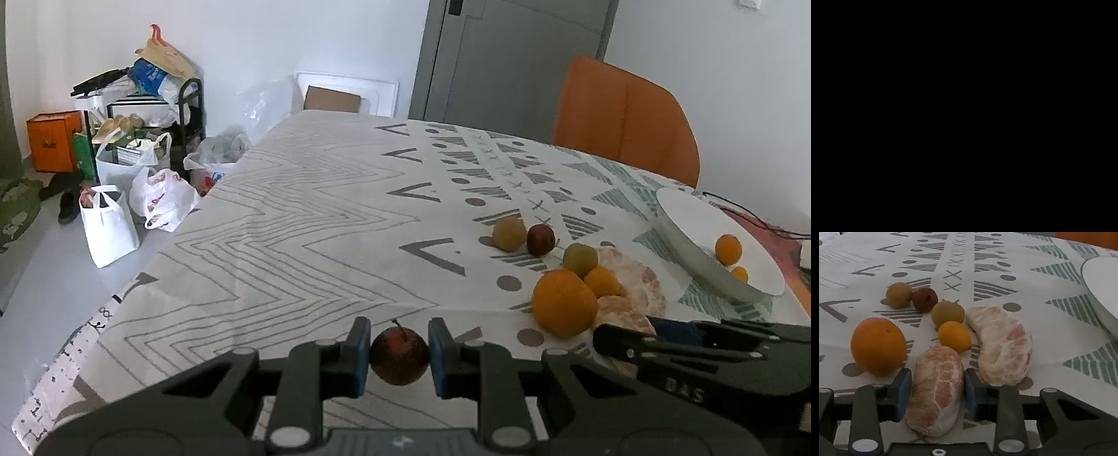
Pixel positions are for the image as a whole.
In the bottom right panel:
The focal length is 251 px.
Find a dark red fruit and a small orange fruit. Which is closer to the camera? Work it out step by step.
Dark red fruit: pixel (924, 300), depth ~ 23.9 cm
Small orange fruit: pixel (954, 337), depth ~ 19.2 cm
Depths: 19.2 < 23.9
Closer: small orange fruit
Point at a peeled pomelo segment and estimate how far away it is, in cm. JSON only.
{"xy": [937, 394], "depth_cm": 12.2}
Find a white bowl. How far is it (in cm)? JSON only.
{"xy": [1108, 280], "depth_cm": 25.7}
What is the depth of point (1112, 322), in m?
0.177
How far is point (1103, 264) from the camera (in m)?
0.266
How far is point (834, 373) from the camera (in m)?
0.181
